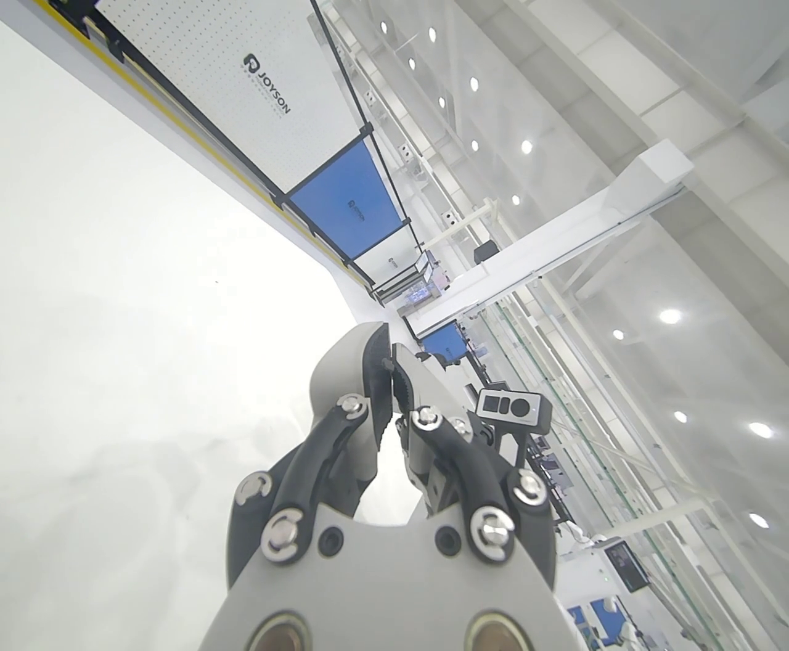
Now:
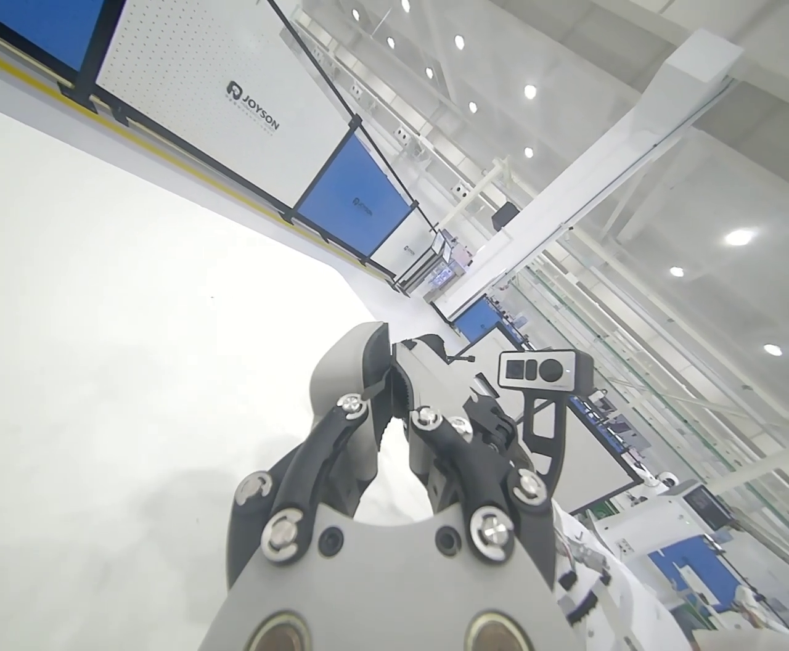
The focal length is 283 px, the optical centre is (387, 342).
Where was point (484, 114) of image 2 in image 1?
[483, 154]
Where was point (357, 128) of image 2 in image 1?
[368, 135]
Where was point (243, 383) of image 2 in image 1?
[240, 372]
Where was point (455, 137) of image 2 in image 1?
[453, 167]
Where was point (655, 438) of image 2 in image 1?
[578, 479]
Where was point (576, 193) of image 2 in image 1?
[550, 247]
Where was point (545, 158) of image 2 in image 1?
[528, 209]
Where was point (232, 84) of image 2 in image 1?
[250, 56]
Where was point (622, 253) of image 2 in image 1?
[578, 309]
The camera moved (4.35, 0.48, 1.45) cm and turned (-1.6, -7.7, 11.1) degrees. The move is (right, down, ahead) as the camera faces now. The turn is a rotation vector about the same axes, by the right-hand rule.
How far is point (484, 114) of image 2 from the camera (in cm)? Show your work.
Match in image 1: (483, 154)
Lens distortion: small
Without the rotation = (483, 154) rotated by (1.6, 7.7, -11.1) degrees = (487, 113)
Disparity in x = 487 - 484 = 3 px, too small to triangulate
Estimated depth ≈ 391.7 cm
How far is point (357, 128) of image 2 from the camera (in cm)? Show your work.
Match in image 1: (368, 135)
Lens distortion: small
Without the rotation = (368, 135) rotated by (1.6, 7.7, -11.1) degrees = (365, 129)
Disparity in x = 365 - 357 = 8 px, too small to triangulate
Estimated depth ≈ 207.7 cm
